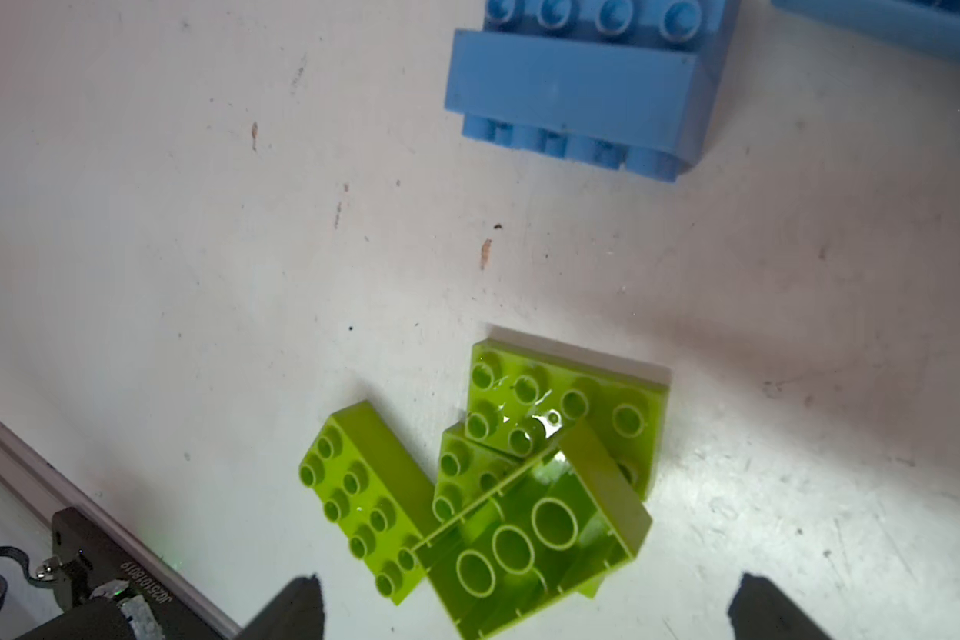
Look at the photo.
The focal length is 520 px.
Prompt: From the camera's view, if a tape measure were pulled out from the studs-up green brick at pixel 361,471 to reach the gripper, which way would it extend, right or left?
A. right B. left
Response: A

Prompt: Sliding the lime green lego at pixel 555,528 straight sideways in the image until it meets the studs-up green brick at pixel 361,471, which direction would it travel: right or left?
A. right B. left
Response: B

